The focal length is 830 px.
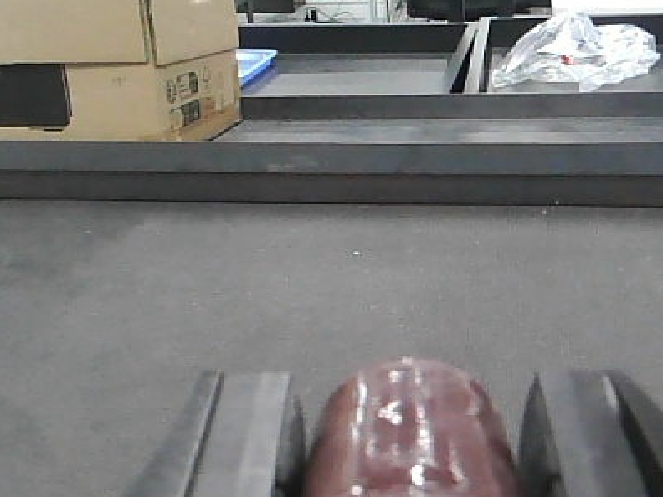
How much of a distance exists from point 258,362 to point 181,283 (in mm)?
160

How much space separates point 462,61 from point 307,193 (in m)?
0.638

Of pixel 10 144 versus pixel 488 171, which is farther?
pixel 10 144

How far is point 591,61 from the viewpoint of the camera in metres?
1.370

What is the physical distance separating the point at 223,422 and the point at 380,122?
103.4 centimetres

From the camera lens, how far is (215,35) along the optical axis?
3.440 ft

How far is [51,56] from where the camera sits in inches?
37.03

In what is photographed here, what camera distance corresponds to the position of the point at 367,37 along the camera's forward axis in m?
1.658

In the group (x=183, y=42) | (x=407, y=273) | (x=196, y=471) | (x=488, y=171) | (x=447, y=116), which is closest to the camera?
(x=196, y=471)

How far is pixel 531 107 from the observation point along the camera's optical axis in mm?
1060

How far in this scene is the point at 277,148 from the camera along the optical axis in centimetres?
91.2

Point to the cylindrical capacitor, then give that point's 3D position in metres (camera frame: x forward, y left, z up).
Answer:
(412, 476), at (0.089, -0.009, -0.024)

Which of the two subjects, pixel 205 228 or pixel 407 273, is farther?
pixel 205 228

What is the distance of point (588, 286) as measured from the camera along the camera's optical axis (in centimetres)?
73.1

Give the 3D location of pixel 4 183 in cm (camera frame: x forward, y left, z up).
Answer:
(101.0, 38.0, 7.8)

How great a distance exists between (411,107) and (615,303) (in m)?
0.489

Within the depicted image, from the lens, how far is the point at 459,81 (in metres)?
1.374

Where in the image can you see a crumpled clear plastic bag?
[571,52]

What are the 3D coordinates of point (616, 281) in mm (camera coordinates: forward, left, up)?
(734, -259, -31)
